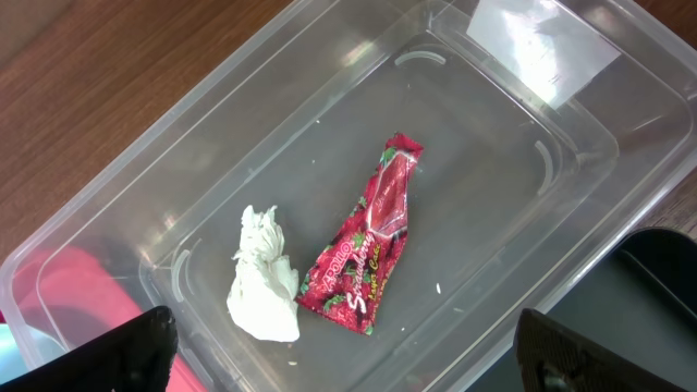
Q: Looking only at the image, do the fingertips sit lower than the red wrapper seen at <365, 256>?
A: Yes.
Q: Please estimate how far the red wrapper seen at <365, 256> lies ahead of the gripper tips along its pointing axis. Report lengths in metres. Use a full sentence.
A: In the pointing direction, the distance still to close between the jaws and the red wrapper seen at <365, 256> is 0.134m.
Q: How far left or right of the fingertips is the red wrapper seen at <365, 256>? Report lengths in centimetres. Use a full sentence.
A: The lateral shift required before the jaws line up with the red wrapper seen at <365, 256> is 1.3cm right.
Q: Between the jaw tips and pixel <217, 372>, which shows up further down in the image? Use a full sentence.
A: Pixel <217, 372> is further down in the image.
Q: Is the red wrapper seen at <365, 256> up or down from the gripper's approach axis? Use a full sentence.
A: To aim directly at the red wrapper seen at <365, 256>, the end effector must shift, in its own frame, down.
